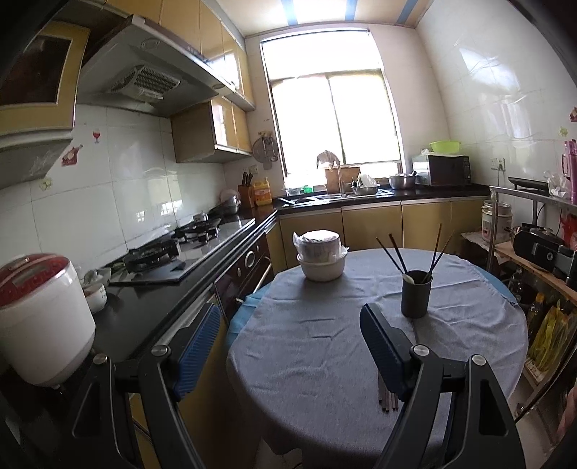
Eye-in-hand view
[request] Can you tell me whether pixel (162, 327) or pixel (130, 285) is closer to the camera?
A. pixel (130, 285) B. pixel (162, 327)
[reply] B
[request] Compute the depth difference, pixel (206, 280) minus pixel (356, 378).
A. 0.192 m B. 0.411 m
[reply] A
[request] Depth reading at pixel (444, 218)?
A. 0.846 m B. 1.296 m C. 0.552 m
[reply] B
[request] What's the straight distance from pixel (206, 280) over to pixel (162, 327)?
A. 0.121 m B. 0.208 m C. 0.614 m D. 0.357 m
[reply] B
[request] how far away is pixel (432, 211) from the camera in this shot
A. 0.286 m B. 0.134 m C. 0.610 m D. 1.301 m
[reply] D
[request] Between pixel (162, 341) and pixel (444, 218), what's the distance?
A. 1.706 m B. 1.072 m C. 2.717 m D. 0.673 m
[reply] A
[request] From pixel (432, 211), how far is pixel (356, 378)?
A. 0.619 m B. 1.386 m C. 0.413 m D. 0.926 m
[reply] B
